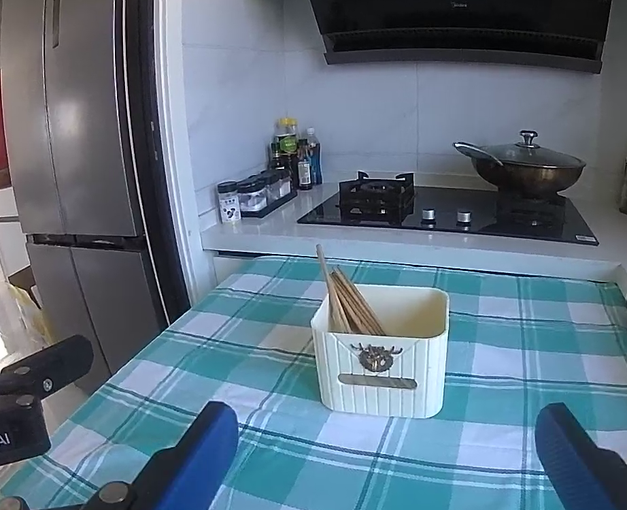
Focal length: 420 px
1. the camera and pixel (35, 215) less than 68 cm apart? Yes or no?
no
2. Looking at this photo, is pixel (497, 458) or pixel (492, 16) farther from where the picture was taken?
Pixel (492, 16) sits farther back.
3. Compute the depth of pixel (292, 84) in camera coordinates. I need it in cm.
About 145.4 cm.
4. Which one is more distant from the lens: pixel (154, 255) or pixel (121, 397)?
Probably pixel (154, 255).
